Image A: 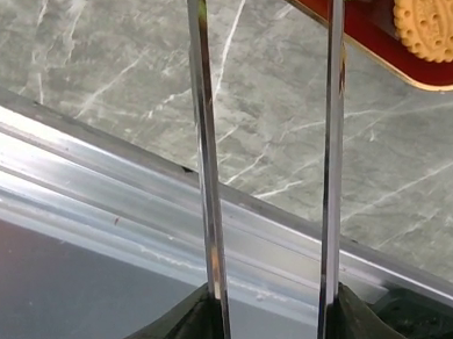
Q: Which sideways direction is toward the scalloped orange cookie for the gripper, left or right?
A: right
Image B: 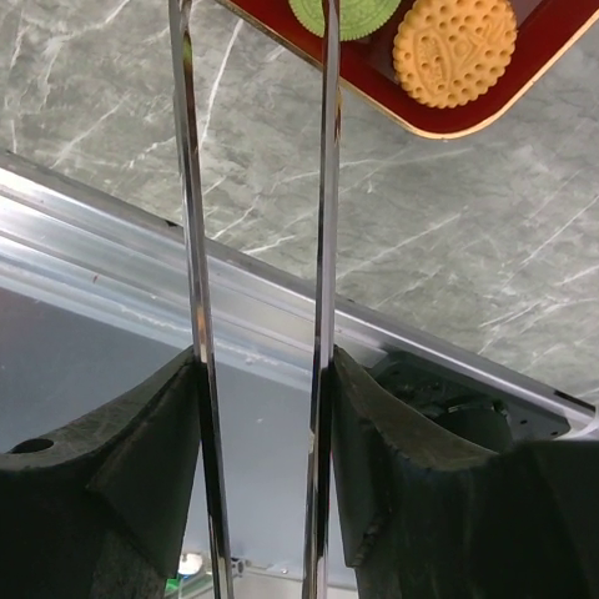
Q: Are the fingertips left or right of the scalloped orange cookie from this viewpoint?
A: left
